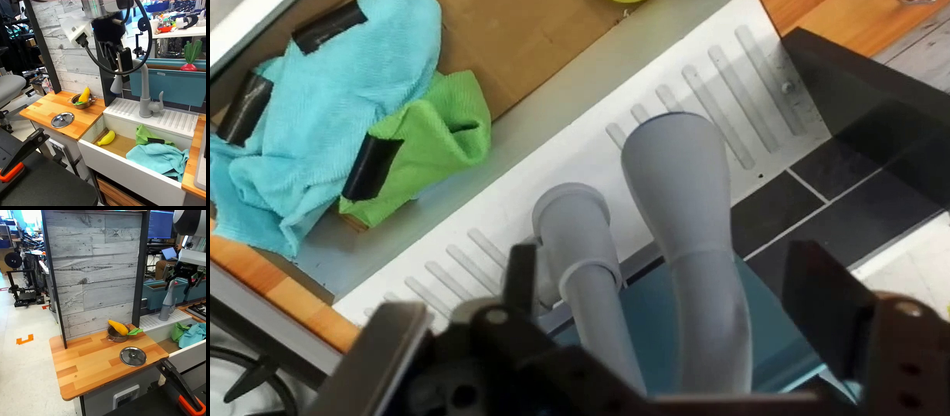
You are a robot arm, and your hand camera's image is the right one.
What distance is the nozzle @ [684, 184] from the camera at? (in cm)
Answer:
16.9 cm
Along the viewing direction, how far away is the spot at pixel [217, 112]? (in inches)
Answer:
15.1 in
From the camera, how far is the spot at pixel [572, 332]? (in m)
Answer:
0.324 m
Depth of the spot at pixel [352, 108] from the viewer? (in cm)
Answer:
33.9 cm
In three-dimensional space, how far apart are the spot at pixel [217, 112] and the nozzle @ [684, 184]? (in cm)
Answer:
35.6 cm
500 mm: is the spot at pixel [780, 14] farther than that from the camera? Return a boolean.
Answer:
false
